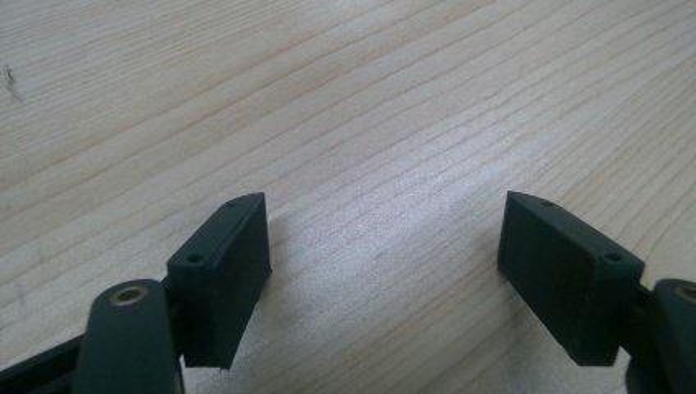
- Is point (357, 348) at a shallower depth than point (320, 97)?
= Yes
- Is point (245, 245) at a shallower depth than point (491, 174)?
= Yes
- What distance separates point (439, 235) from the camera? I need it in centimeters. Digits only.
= 11.4
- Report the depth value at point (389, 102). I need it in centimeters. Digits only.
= 13.1
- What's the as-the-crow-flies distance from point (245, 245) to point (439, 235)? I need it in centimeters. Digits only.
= 6.3
